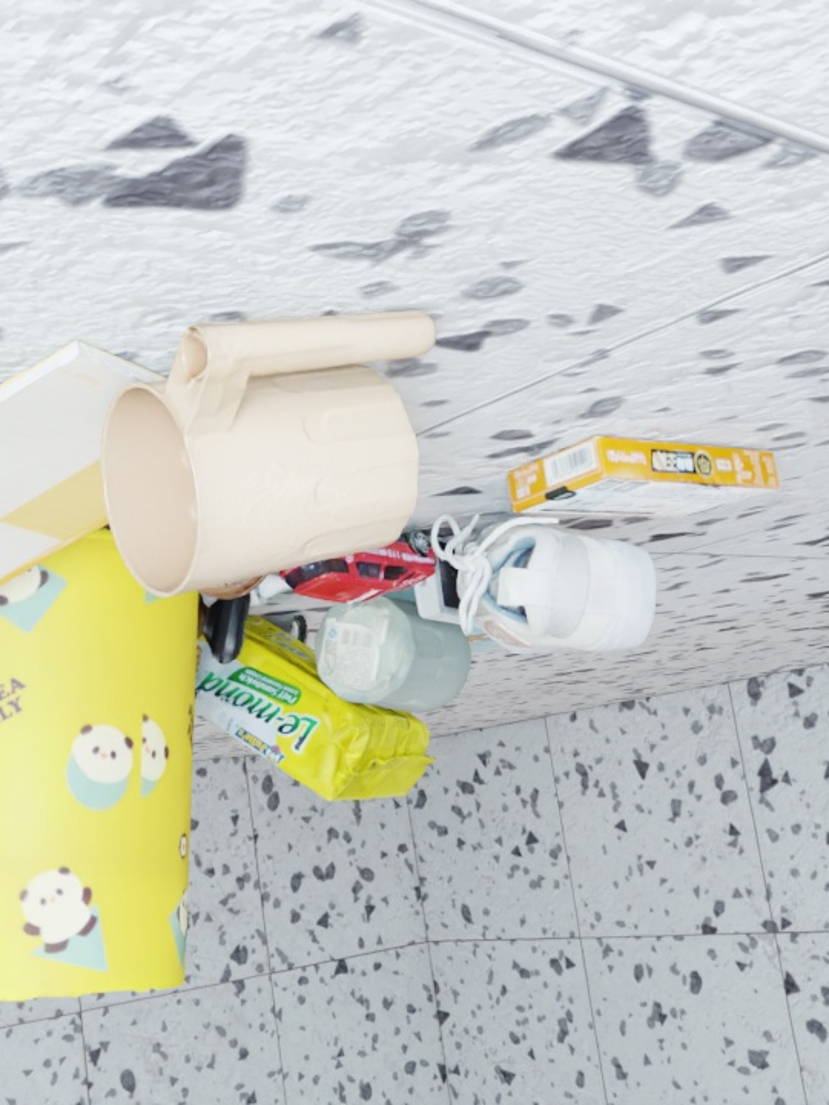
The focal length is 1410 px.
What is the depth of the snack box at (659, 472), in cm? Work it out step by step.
Opposite edges: (507, 473), (779, 478)
Real span ≈ 16.0 cm
Span in pixels = sqrt((779 - 507)^2 + (478 - 473)^2) = 272 px
Distance from the camera = focal length * real span / span in pixels = 1410 * 16.0 / 272 = 82.9 cm
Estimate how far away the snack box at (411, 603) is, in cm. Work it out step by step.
Opposite edges: (396, 591), (495, 655)
Real span ≈ 10.0 cm
Span in pixels = sqrt((495 - 396)^2 + (655 - 591)^2) = 118 px
Distance from the camera = focal length * real span / span in pixels = 1410 * 10.0 / 118 = 119.5 cm
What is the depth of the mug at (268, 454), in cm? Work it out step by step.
Opposite edges: (101, 454), (418, 454)
Real span ≈ 12.5 cm
Span in pixels = 418 - 101 = 317 px
Distance from the camera = focal length * real span / span in pixels = 1410 * 12.5 / 317 = 55.6 cm
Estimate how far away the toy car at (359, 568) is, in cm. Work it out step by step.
Opposite edges: (291, 593), (430, 550)
Real span ≈ 9.4 cm
Span in pixels = sqrt((430 - 291)^2 + (593 - 550)^2) = 145 px
Distance from the camera = focal length * real span / span in pixels = 1410 * 9.4 / 145 = 91.4 cm
